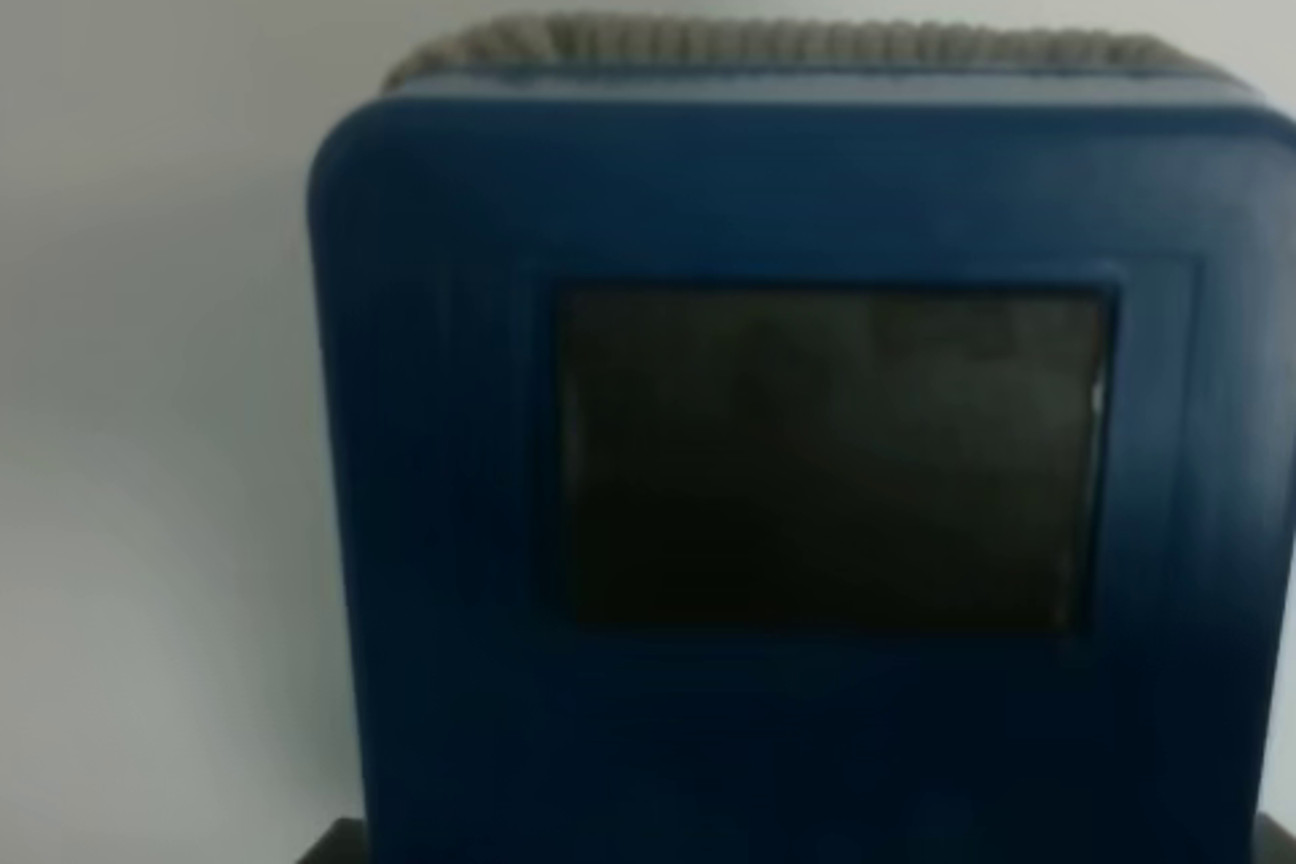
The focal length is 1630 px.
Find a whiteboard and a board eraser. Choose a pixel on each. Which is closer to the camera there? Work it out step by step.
Whiteboard: pixel (108, 323), depth ≈ 17.8 cm
Board eraser: pixel (817, 618), depth ≈ 9.3 cm
Comparison: 9.3 < 17.8
Closer: board eraser
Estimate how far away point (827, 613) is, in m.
0.092
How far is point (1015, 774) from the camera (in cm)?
9.6
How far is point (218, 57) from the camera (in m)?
0.171
